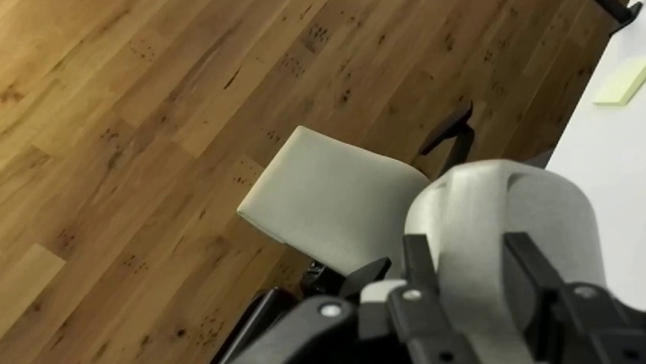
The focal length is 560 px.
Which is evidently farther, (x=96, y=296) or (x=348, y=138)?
(x=348, y=138)

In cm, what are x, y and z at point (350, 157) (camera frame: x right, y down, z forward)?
(8.2, -7.2, 162.8)

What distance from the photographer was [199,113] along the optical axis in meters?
1.692

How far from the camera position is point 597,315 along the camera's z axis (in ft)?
0.367

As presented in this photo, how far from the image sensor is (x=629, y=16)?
30.87 inches

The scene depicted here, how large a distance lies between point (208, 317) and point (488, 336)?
5.126 feet

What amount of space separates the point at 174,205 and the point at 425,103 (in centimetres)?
88.3

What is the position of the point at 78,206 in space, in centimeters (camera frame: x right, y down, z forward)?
(-65.9, 6.8, 157.8)

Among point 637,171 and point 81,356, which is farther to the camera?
point 81,356

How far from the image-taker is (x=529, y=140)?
200.2cm

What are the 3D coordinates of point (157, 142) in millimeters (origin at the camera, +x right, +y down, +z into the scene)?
(-469, -112, 1649)

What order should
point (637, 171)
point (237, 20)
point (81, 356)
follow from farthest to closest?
point (237, 20) → point (81, 356) → point (637, 171)

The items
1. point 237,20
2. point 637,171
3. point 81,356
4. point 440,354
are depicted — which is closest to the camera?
point 440,354

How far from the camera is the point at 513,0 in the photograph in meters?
2.037

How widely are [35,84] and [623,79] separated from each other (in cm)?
148.2

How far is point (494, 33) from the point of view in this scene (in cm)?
199.9

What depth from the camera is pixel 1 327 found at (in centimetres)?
149.6

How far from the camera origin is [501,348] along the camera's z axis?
0.496 ft

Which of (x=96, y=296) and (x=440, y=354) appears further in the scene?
(x=96, y=296)

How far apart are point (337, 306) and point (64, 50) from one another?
1715 millimetres

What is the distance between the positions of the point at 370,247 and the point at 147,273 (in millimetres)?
628

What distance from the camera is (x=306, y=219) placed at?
1.532 m

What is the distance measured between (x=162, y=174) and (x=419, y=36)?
0.966m
